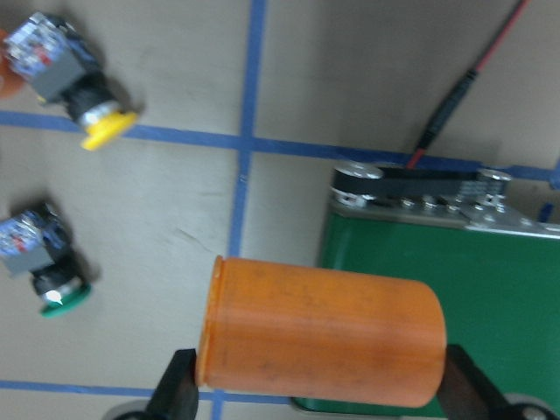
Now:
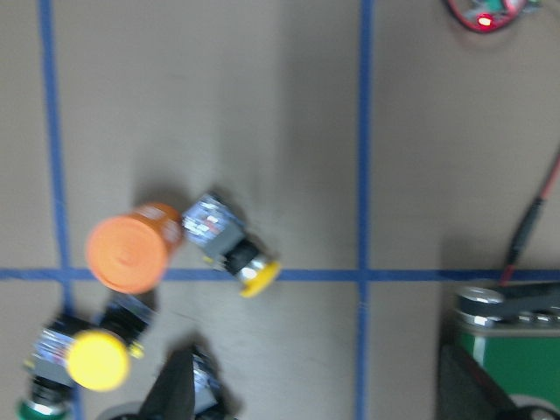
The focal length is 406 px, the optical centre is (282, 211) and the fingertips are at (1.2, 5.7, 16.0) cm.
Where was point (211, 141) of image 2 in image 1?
out of view
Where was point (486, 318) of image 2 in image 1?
[357, 197]
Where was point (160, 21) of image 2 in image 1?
out of view
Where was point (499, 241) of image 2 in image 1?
[415, 121]
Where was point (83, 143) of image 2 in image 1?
out of view
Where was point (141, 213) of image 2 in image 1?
out of view
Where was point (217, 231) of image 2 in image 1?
[50, 63]
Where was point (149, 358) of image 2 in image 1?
out of view
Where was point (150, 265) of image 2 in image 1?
out of view
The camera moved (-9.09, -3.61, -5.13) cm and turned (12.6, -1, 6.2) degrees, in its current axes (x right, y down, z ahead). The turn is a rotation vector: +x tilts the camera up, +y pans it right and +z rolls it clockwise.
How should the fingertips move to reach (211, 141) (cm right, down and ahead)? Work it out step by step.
In image 1: out of view, so can't triangulate
Depth: about 31.8 cm
Right of the camera = (x - centre x) * depth / focal length = (211 - 282) * 31.8 / 406 = -5.6 cm
Down from the camera = (y - centre y) * depth / focal length = (141 - 211) * 31.8 / 406 = -5.5 cm
From the fingertips = (right, down, depth) - fingertips = (-5.6, -5.5, 31.8) - (1.2, 5.7, 16.0) = (-6.8, -11.2, 15.8) cm
Between the fingers? no
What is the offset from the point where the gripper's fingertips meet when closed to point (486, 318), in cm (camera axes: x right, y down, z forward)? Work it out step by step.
In image 1: (357, 197)
Lens distortion: small
Without the rotation = (357, 197) rotated by (-12.6, 1, -6.2) degrees = (368, 278)
Parallax in x = 368 - 486 = -118 px
Pixels from centre = 368 - 282 = 86 px
Depth = (focal length * move right - pixels from centre * move ahead) / parallax = (406 * (-9.09) - 86 * (-5.13)) / (-118) = (-3690.54 - (-441.18)) / (-118) = -3249.36 / (-118) = 27.5 cm
Right of the camera = (x - centre x) * depth / focal length = (486 - 282) * 27.5 / 406 = 13.8 cm
Down from the camera = (y - centre y) * depth / focal length = (318 - 211) * 27.5 / 406 = 7.2 cm
From the fingertips = (right, down, depth) - fingertips = (13.8, 7.2, 27.5) - (1.2, 5.7, 16.0) = (12.6, 1.5, 11.5) cm
Between the fingers? no
